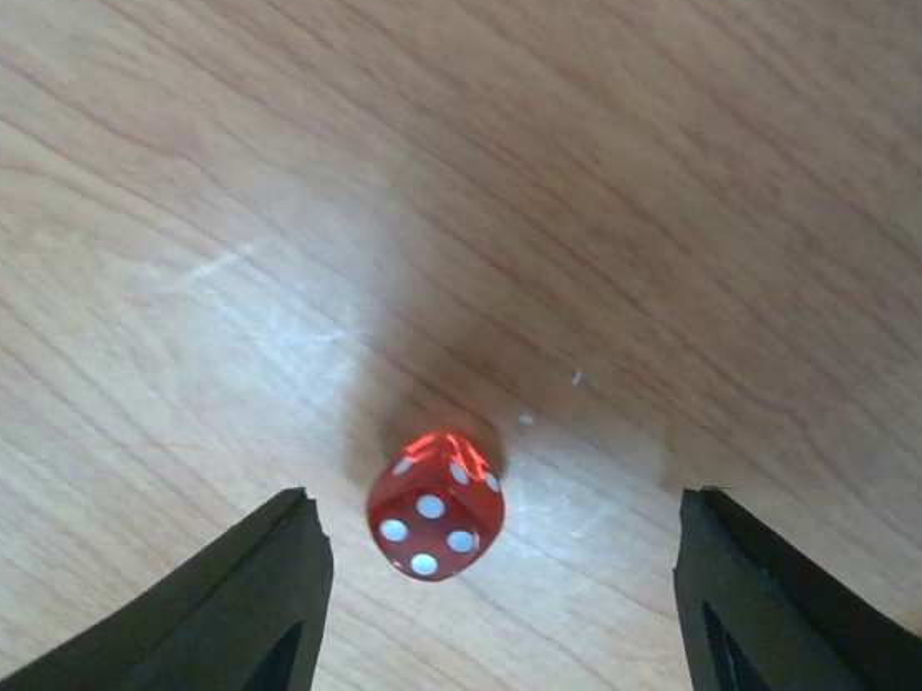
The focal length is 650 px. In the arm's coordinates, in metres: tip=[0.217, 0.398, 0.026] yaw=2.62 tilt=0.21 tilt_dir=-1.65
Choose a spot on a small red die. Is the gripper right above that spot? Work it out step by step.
Small red die: pixel (435, 502)
Spot straight below the gripper: (500, 522)
Gap right in the picture ≈ -0.009 m
Gap up in the picture ≈ 0.005 m
Picture right, in the arm's axes = (cos(yaw), sin(yaw)) = (cos(2.62), sin(2.62)) = (-0.867, 0.498)
Picture up, in the arm's axes = (-sin(yaw), cos(yaw)) = (-0.498, -0.867)
Move = gap right · picture right + gap up · picture up = -0.009 · (-0.867, 0.498) + 0.005 · (-0.498, -0.867) = (0.005, -0.009) m
Goal = tip + move = (0.217, 0.398) + (0.005, -0.009) = (0.222, 0.389) m
Distance to move = √(0.005² + (-0.009)²) = 0.010 m
Lined up (within 0.02 m)? 0.010 < 0.02, so yes
